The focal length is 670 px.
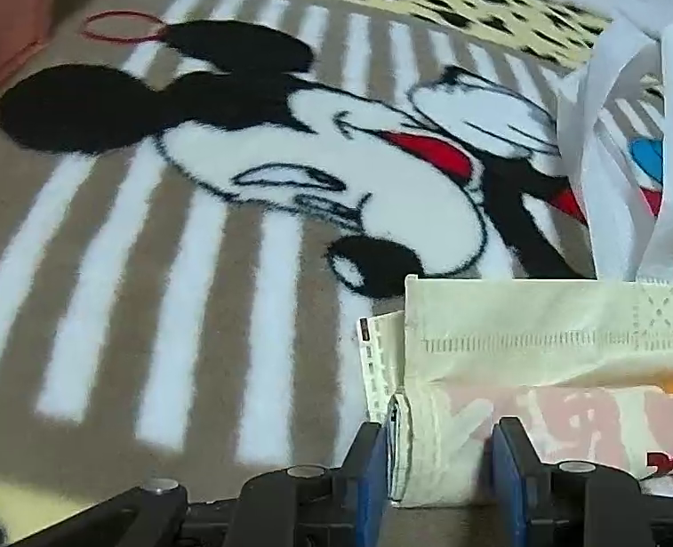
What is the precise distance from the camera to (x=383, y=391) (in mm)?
167

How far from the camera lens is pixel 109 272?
6.83 inches

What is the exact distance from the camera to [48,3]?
0.264 metres

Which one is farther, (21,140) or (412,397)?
(21,140)

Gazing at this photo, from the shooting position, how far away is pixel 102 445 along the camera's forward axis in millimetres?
136

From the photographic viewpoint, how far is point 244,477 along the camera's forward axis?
0.457 feet

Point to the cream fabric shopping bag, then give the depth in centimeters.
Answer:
(574, 353), 17.7 centimeters

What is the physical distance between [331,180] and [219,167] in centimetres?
3.9

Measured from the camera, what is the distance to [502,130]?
294 mm

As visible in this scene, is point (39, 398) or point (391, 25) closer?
point (39, 398)

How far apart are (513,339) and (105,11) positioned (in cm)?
26.1

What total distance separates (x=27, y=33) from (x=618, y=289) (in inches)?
9.99

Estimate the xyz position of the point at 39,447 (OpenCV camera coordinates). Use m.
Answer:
(-0.066, 0.037, 0.131)

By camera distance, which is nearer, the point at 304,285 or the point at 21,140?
the point at 304,285

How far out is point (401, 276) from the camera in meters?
0.200

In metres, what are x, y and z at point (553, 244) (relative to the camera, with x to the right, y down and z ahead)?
(0.078, -0.011, 0.231)

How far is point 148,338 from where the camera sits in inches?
6.32

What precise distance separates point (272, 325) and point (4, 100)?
0.147 m
